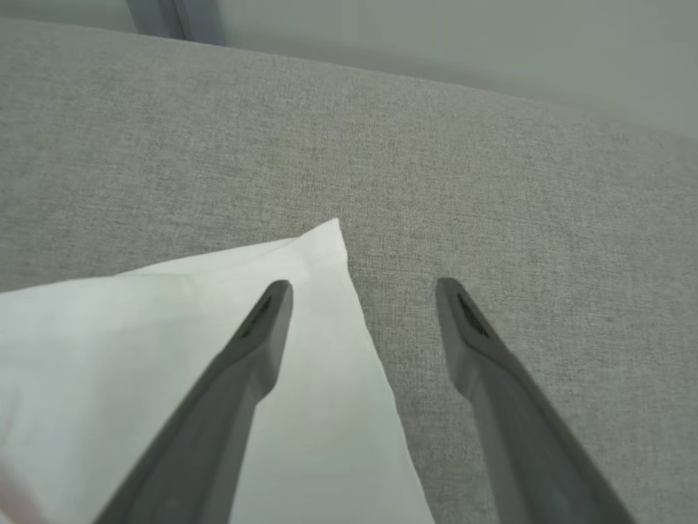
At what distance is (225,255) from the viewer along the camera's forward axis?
0.459 ft

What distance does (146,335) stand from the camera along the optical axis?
125 millimetres

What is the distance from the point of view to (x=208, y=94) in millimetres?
169

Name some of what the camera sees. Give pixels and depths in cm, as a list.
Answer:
- white sleeve (138,350): 12.3 cm

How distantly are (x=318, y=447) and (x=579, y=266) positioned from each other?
14.3 centimetres

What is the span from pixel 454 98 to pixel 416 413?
16.5 cm

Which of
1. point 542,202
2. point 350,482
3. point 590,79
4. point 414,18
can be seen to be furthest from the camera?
point 590,79

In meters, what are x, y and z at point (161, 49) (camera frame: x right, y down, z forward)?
(-0.095, -0.107, 0.177)

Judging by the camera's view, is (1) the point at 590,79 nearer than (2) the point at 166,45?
No

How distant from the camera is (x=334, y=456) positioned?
0.126 m

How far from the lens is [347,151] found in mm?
169

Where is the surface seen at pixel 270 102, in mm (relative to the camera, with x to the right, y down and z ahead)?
(-38, -77, 173)

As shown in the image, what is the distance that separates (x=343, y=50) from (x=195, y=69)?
349 millimetres

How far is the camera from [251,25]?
44.2 cm

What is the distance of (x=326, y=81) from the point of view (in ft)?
0.610

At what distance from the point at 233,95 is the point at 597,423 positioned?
21.9cm

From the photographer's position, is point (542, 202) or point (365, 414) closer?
point (365, 414)

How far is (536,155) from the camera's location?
193mm
